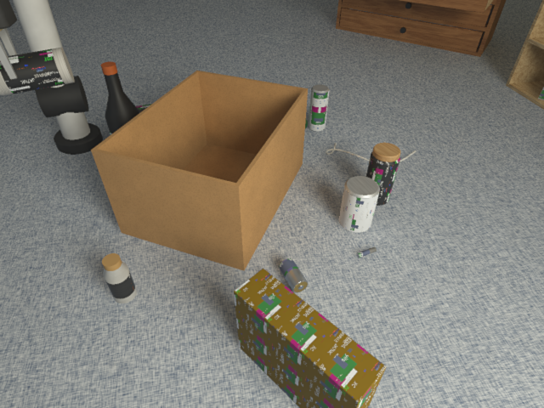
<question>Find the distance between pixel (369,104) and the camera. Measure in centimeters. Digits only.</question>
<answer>131.8</answer>
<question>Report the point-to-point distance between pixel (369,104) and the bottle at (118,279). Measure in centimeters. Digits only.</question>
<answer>101.0</answer>
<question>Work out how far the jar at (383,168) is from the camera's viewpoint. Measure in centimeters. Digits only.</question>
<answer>84.4</answer>
